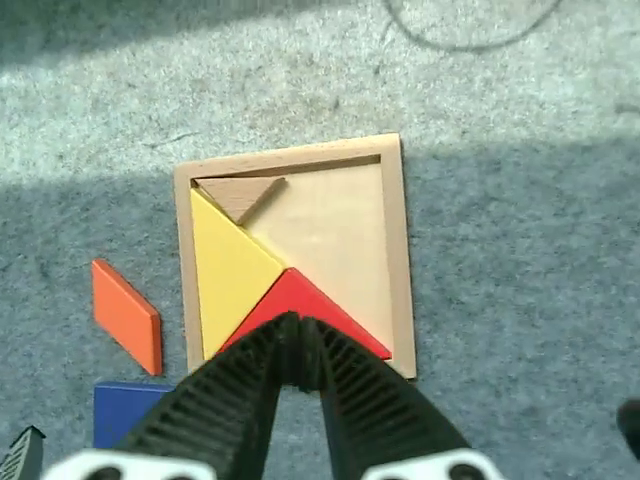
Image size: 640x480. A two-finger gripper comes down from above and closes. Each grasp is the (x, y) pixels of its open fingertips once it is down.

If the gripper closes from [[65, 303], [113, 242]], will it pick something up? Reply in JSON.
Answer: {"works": false, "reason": "slips"}

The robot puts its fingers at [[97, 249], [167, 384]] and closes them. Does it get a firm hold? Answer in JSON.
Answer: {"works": false, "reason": "blocked"}

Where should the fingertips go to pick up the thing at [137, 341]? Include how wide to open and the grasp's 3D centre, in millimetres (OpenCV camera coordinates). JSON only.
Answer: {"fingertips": [[108, 346], [157, 283]], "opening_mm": 48, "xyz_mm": [-112, 43, 256]}

